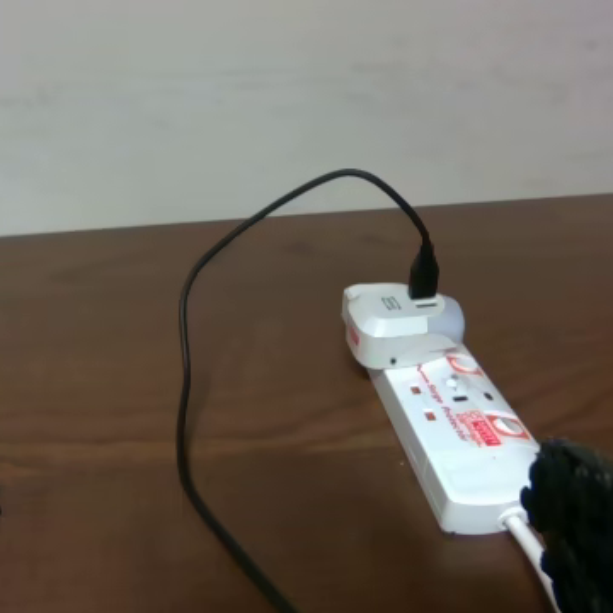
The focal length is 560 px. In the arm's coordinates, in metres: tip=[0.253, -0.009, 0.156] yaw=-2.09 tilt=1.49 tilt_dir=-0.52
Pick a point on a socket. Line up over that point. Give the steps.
Socket: pixel (453, 418)
Where the gripper would land: below the image
Error right in the image ~ 0.120 m
Error up in the image ~ 0.175 m
Image right, in the arm's axes = (cos(yaw), sin(yaw)) = (cos(-2.09), sin(-2.09)) = (-0.496, -0.868)
Image up, in the arm's axes = (-sin(yaw), cos(yaw)) = (0.868, -0.496)
Move = error right * image right + error up * image up = 0.120 * (-0.496, -0.868) + 0.175 * (0.868, -0.496) = (0.092, -0.191) m
Goal = tip + move = (0.253, -0.009) + (0.092, -0.191) = (0.345, -0.200) m
Length of the move = sqrt(0.092**2 + (-0.191)**2) = 0.212 m
Lined up to begin with (within 0.02 m)? 0.212 >= 0.02, so no
